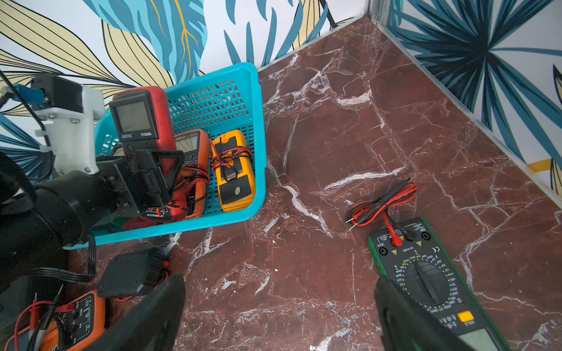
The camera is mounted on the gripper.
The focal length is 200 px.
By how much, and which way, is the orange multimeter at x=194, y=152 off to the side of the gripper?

Lining my fingers up with the orange multimeter at x=194, y=152 takes a sideways move of 16.1cm left.

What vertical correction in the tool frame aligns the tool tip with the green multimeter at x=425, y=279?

For the arm to point straight at the green multimeter at x=425, y=279, its up/down shift in the tool frame is 12.2cm down.

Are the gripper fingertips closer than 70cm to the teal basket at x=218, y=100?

Yes

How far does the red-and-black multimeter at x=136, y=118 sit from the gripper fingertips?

Measured from the fingertips, the red-and-black multimeter at x=136, y=118 is 29.2cm away.

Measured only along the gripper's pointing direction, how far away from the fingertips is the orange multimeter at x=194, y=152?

For the fingertips to be even with the orange multimeter at x=194, y=152, the arm must advance 29.5cm.

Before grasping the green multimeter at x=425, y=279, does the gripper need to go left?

No

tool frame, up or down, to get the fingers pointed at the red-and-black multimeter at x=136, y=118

In the gripper frame, the vertical direction toward the red-and-black multimeter at x=136, y=118 is up.

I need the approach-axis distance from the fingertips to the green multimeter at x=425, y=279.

The axial distance from the jaws to the green multimeter at x=425, y=279 is 9.6cm.

